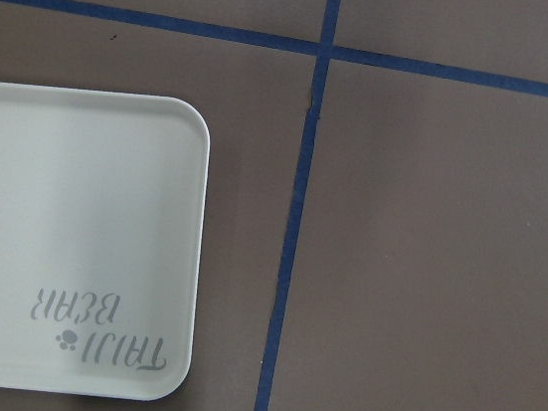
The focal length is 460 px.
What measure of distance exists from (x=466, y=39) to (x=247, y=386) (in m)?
0.315

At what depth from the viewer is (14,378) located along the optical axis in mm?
339

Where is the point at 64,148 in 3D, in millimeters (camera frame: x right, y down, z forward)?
(-159, -43, 343)

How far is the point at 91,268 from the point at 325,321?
183mm

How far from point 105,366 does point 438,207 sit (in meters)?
0.281

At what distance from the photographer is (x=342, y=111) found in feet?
1.159

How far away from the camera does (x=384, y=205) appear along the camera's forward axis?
0.355 metres

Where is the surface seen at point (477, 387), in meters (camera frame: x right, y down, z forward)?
(0.157, 0.140, 0.358)

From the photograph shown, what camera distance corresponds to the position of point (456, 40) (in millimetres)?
357

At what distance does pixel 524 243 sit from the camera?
359 millimetres

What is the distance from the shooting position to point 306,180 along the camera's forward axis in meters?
0.352

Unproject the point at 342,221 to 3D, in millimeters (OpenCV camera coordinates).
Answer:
(52, 12, 353)

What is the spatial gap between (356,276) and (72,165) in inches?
9.13

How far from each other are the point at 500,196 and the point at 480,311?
9.0 centimetres

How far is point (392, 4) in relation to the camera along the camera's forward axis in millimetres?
355

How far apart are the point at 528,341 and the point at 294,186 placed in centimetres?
21.6

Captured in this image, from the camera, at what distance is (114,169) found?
0.345 m

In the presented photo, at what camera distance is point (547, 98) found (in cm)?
36.0
